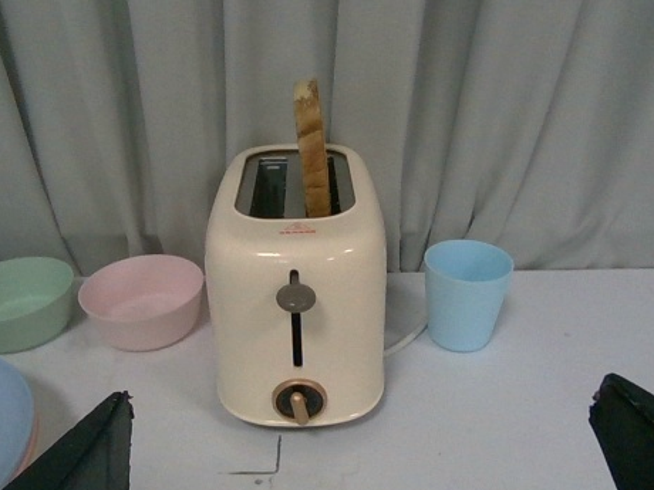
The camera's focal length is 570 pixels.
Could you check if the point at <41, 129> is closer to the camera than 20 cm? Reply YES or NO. NO.
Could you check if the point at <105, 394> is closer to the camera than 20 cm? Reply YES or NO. NO.
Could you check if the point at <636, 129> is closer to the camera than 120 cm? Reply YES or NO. YES.
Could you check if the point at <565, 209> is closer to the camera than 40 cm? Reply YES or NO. NO.
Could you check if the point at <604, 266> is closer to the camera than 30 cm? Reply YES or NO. NO.
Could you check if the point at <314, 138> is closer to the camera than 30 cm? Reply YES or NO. NO.
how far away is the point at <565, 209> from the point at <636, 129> ~9.8 cm.
